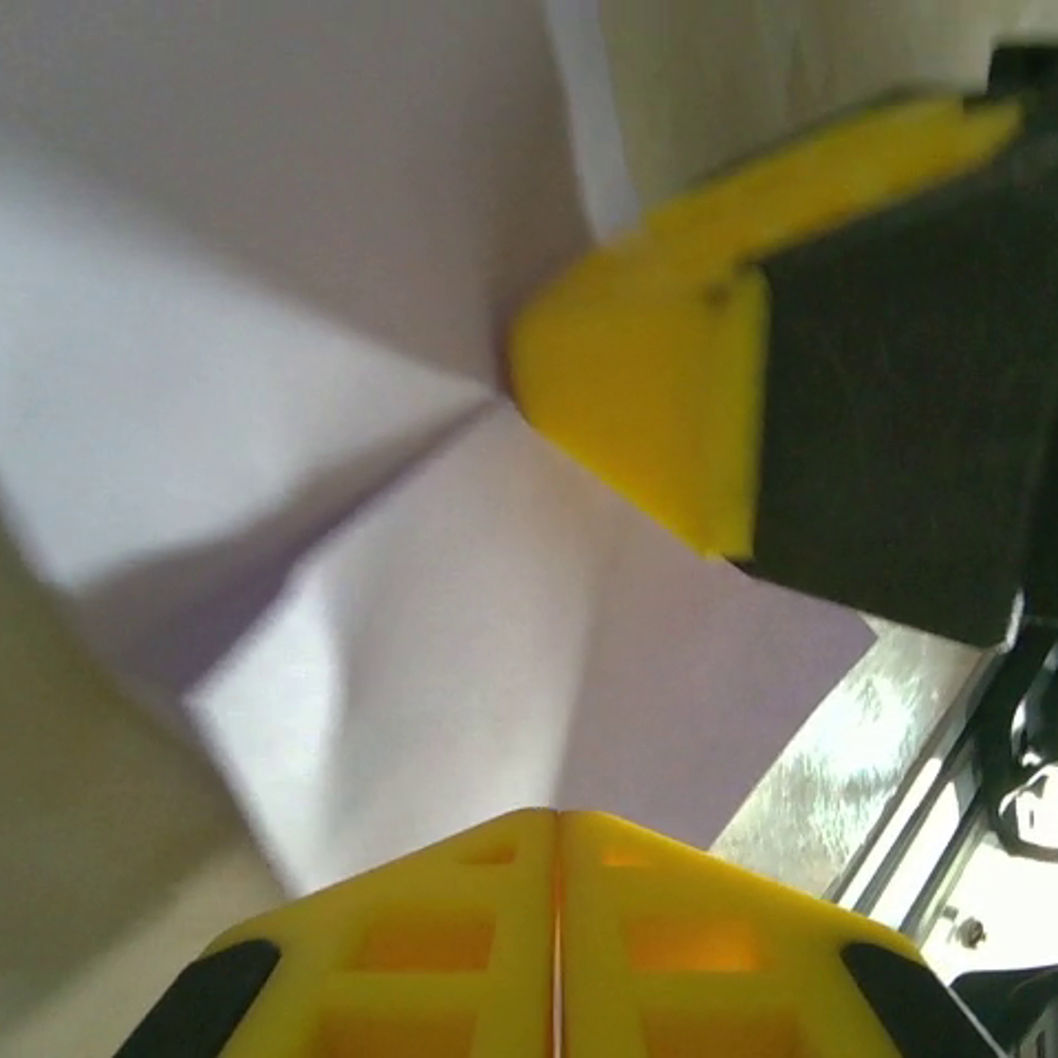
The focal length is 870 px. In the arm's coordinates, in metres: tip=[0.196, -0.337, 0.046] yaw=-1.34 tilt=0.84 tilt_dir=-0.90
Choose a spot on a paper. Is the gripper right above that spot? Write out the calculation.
Paper: at (206, 254)
Going straight down, the gripper lands at: (386, 767)
Error right in the picture ~ -0.022 m
Error up in the picture ~ 0.064 m
Picture right, in the arm's axes = (cos(yaw), sin(yaw)) = (cos(-1.34), sin(-1.34)) = (0.229, -0.973)
Picture up, in the arm's axes = (-sin(yaw), cos(yaw)) = (0.973, 0.229)
Move = error right * picture right + error up * picture up = -0.022 * (0.229, -0.973) + 0.064 * (0.973, 0.229) = (0.057, 0.036) m
Target = tip + move = (0.196, -0.337) + (0.057, 0.036) = (0.253, -0.301) m
Distance to move = sqrt(0.057**2 + 0.036**2) = 0.067 m
Lined up (within 0.02 m)? 0.067 >= 0.02, so no
